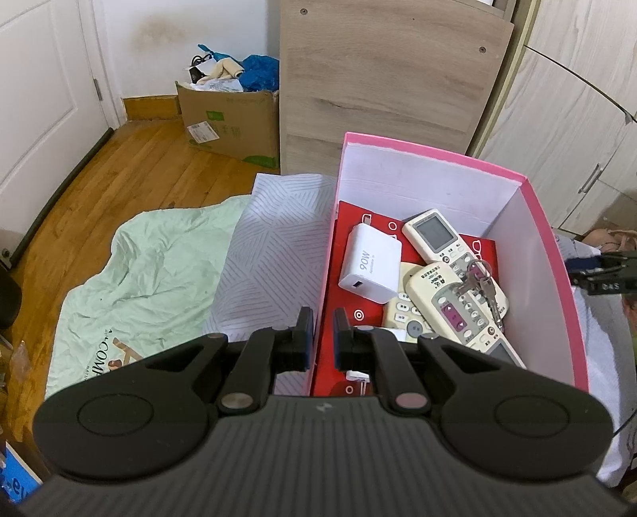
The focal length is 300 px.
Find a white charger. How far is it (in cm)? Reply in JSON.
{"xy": [370, 269], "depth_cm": 24.3}
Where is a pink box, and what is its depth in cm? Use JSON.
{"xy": [434, 153], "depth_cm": 26.7}
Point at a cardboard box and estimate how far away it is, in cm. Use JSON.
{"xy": [231, 123], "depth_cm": 78.6}
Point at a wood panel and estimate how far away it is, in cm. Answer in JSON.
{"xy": [382, 80], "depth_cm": 53.3}
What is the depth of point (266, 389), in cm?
6.5
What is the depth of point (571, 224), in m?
0.672
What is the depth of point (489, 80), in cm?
46.7
